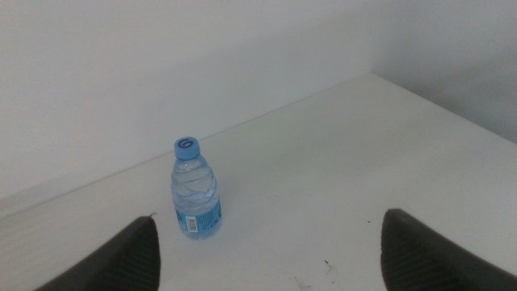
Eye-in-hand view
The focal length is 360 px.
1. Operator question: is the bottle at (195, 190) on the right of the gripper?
no
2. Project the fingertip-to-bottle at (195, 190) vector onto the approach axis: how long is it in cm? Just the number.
33
